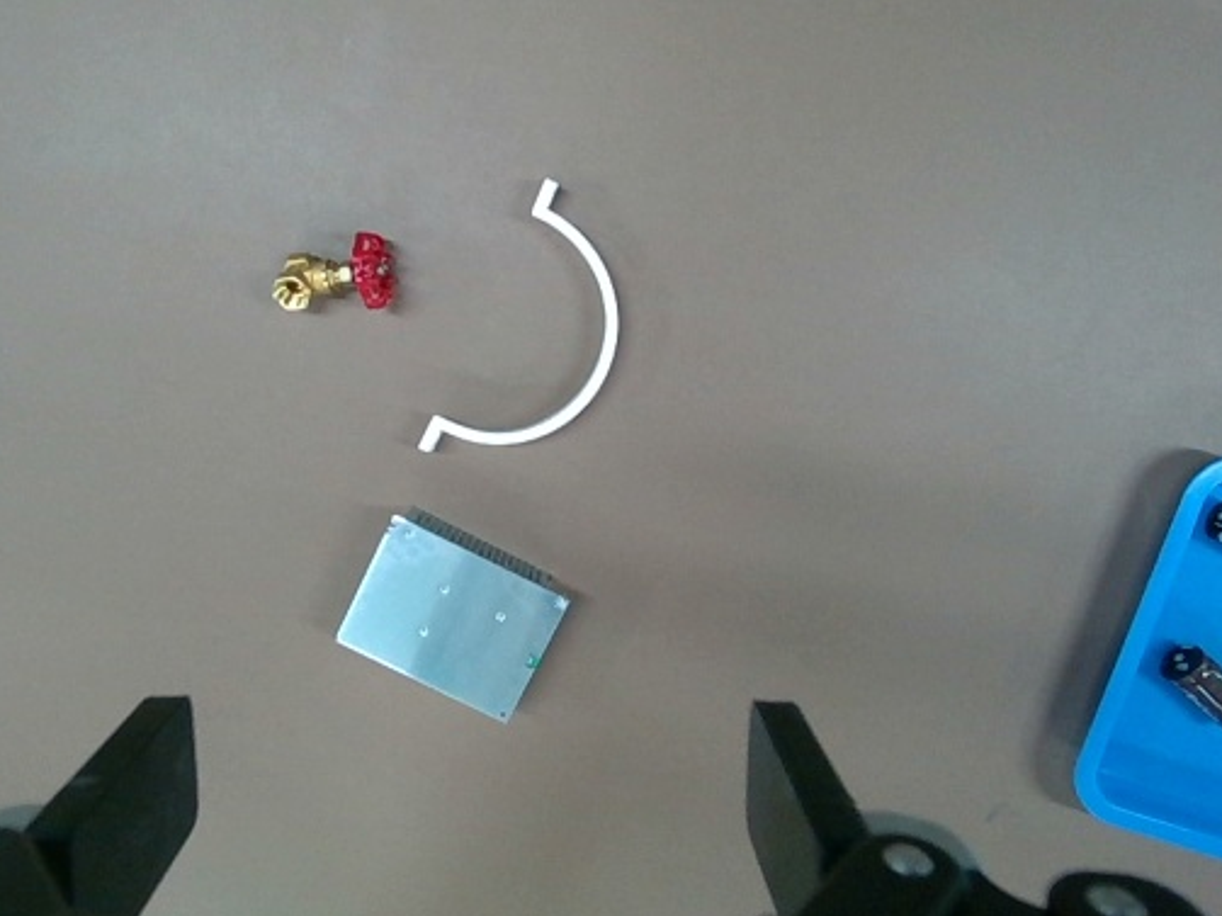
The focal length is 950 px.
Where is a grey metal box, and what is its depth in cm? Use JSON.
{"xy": [453, 618], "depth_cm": 63.2}
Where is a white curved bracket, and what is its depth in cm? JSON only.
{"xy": [611, 324], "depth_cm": 62.4}
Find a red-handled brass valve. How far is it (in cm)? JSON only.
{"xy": [336, 275], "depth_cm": 61.9}
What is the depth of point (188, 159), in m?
0.642
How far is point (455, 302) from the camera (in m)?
0.644
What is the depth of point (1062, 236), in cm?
62.0
